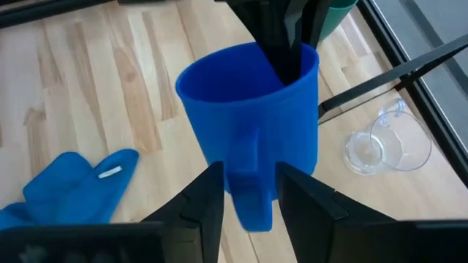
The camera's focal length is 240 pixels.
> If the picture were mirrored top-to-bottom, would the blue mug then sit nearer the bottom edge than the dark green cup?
no
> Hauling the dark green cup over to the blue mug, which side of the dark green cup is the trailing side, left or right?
right
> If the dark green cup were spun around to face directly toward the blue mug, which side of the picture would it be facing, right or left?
left
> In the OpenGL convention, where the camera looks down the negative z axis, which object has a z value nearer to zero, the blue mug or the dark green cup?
the blue mug
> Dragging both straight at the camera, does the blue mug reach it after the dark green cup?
no
